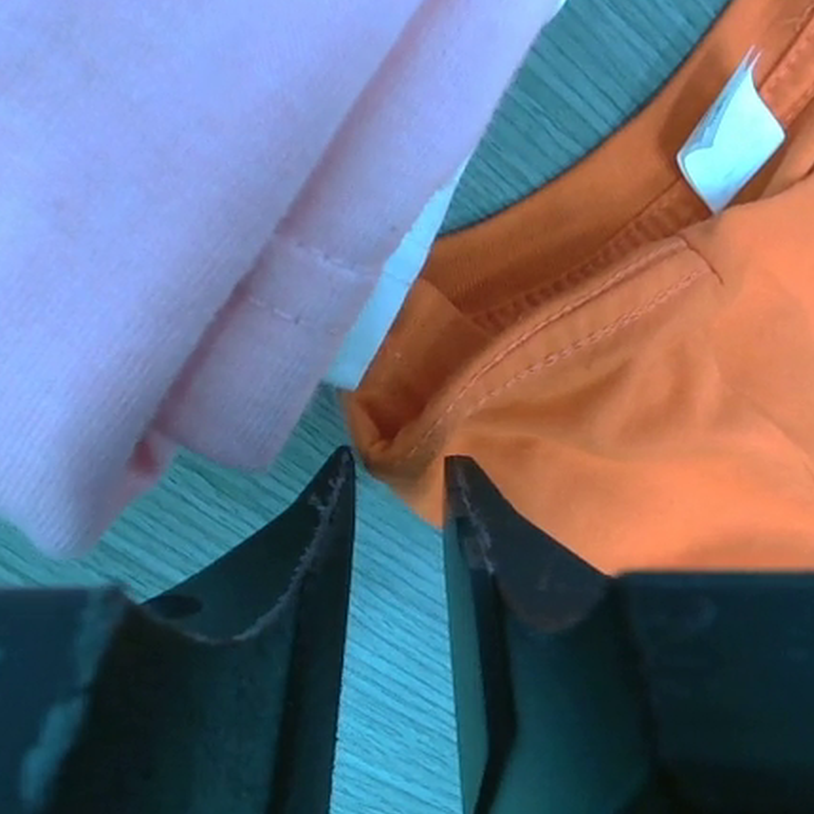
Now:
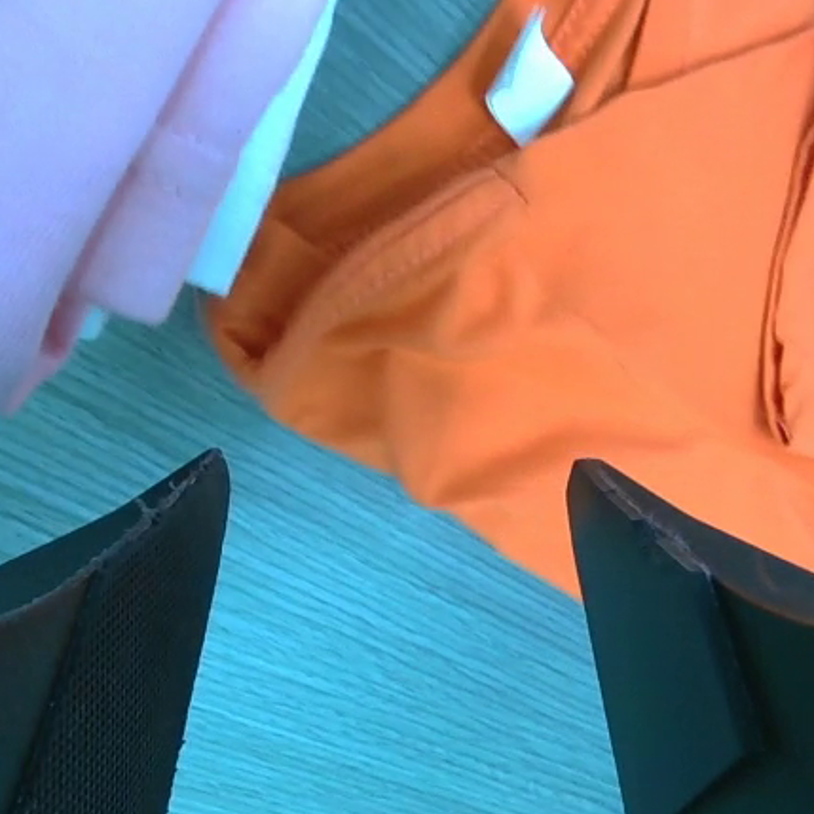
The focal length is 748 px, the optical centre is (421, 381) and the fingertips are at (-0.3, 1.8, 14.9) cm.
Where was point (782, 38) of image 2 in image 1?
out of view
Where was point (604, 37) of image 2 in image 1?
out of view
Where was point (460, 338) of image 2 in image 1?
[625, 434]
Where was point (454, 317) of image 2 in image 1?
[621, 410]
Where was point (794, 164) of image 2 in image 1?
out of view
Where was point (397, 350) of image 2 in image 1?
[550, 441]
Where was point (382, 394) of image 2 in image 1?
[527, 489]
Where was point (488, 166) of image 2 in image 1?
[677, 235]
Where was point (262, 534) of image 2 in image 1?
[374, 623]
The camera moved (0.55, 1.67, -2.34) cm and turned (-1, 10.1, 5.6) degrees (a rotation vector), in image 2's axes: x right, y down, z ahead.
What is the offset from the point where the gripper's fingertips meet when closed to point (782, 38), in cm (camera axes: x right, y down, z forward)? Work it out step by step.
Same point in image 1: out of view, so can't triangulate
Estimated depth: about 24.3 cm
Right of the camera: about 11.9 cm
Down from the camera: about -11.3 cm
From the fingertips = (right, down, depth) - fingertips = (11.9, -11.3, 24.3) - (-0.3, 1.8, 14.9) = (12.2, -13.1, 9.4) cm
Would closing now pinch that exact spot? no
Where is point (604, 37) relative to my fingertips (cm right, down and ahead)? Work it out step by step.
Same point in image 1: out of view, so can't triangulate
Estimated depth: about 20.9 cm
Right of the camera = (x - centre x) * depth / focal length = (604 - 421) * 20.9 / 748 = 5.1 cm
Down from the camera = (y - centre y) * depth / focal length = (37 - 381) * 20.9 / 748 = -9.6 cm
From the fingertips = (right, down, depth) - fingertips = (5.1, -9.6, 20.9) - (-0.3, 1.8, 14.9) = (5.4, -11.4, 6.0) cm
Would closing now pinch that exact spot? no
